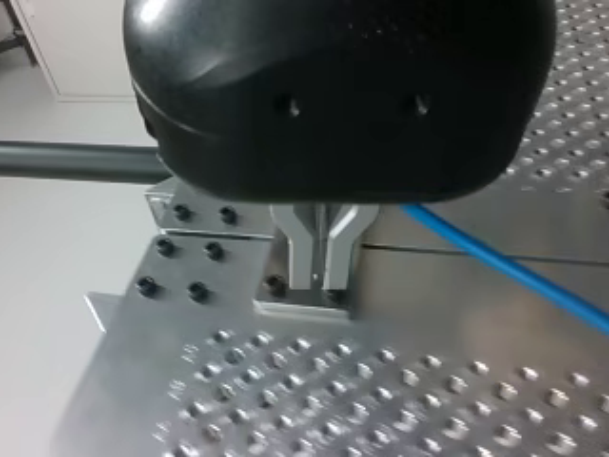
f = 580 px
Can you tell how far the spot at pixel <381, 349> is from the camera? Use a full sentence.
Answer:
The spot at pixel <381, 349> has a depth from the camera of 26.9 centimeters.
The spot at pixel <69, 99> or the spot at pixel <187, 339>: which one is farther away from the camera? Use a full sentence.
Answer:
In terms of distance to the camera, between the spot at pixel <69, 99> and the spot at pixel <187, 339> the larger belongs to the spot at pixel <69, 99>.
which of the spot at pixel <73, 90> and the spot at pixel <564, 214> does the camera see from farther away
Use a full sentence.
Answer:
Between the spot at pixel <73, 90> and the spot at pixel <564, 214>, the one lying at greater depth is the spot at pixel <73, 90>.
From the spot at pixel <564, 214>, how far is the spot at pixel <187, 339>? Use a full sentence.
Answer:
Taking depth into account, the spot at pixel <564, 214> and the spot at pixel <187, 339> are 21.2 centimeters apart.
